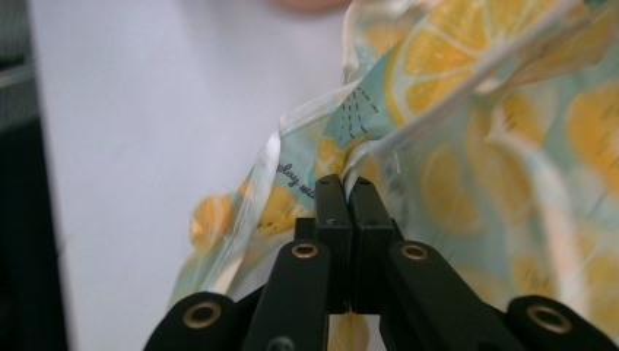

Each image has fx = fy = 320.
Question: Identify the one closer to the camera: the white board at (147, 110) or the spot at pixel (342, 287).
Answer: The spot at pixel (342, 287).

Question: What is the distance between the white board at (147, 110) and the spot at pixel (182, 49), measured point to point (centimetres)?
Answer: 4.3 centimetres.

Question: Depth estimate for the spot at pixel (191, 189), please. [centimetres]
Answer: 14.2 centimetres.

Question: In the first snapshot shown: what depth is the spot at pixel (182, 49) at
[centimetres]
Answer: 17.7 centimetres.

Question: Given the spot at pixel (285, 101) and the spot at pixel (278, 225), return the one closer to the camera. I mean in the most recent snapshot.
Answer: The spot at pixel (278, 225).

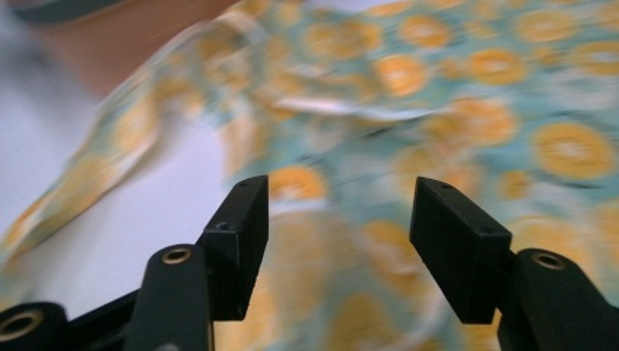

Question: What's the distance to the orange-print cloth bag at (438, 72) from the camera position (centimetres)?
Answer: 26.4 centimetres.

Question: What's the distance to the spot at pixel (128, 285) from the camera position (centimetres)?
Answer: 18.8 centimetres.

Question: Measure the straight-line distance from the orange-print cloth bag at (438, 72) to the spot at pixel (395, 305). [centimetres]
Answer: 19.3 centimetres.

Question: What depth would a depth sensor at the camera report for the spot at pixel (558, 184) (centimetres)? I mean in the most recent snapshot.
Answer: 18.9 centimetres.

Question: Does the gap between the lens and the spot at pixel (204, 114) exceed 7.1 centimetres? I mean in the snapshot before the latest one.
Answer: Yes.

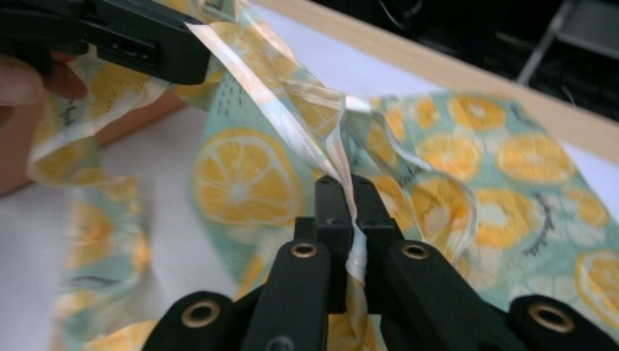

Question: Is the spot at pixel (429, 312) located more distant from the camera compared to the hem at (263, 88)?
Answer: No.

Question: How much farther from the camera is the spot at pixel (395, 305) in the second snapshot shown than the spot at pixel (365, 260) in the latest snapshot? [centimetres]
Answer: 8.9 centimetres.

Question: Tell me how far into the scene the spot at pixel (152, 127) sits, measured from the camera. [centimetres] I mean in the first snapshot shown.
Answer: 15.6 centimetres.

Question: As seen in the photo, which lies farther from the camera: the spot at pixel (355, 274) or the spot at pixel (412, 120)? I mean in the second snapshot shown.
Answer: The spot at pixel (412, 120).

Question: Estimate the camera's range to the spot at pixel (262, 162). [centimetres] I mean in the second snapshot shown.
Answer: 22.7 centimetres.

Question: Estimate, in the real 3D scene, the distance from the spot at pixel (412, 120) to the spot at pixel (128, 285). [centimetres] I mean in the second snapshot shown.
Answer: 21.9 centimetres.

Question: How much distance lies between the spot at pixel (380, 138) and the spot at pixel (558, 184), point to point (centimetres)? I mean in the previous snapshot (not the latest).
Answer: 11.1 centimetres.

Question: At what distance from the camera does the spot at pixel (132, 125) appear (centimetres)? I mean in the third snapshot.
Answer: 28.0 centimetres.

